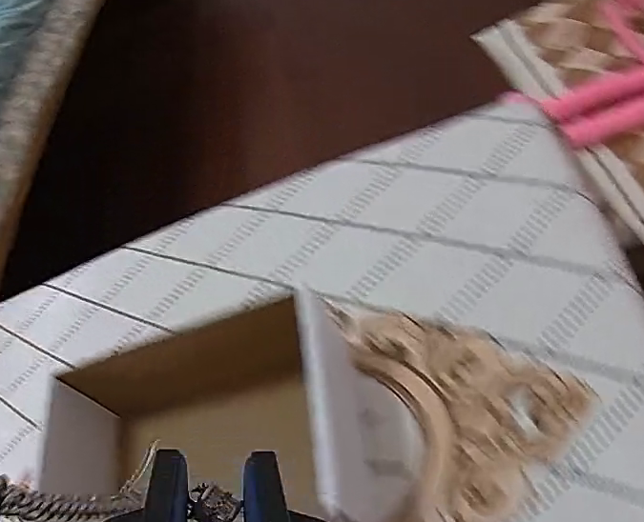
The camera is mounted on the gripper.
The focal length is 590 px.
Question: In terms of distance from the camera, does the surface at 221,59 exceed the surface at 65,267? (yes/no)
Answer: yes

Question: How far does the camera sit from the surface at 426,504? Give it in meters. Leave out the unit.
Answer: 0.28

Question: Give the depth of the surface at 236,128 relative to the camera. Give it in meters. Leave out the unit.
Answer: 1.35

